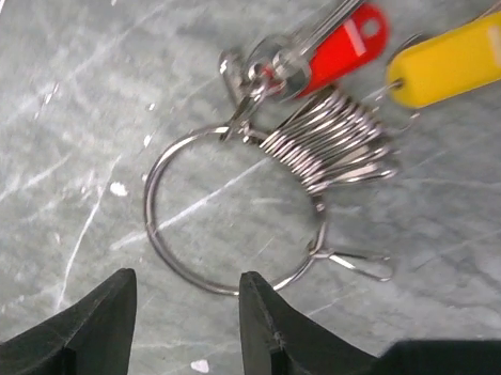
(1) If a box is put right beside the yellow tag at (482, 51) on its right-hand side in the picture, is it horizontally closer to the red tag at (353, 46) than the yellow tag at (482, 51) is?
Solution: no
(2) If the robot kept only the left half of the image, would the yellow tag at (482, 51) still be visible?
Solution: no
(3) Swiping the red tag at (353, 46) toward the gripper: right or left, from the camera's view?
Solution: left
